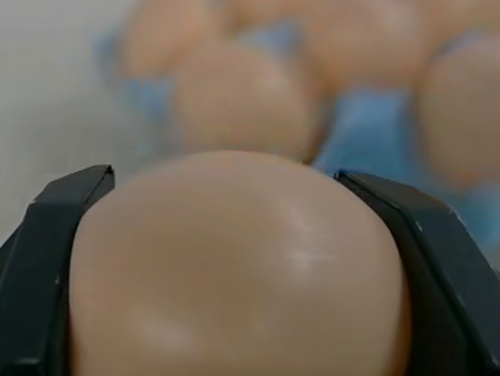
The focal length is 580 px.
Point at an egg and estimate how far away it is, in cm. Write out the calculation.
Location: (241, 300)
Opposite edges: (71, 320), (408, 320)
Size in pixels = 408 - 71 = 337 px
Actual size ≈ 3.9 cm
Depth = focal length * actual size / size in pixels = 580 * 3.9 / 337 = 6.7 cm
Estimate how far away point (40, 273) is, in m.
0.067
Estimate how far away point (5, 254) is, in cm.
7.0
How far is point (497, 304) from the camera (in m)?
0.062
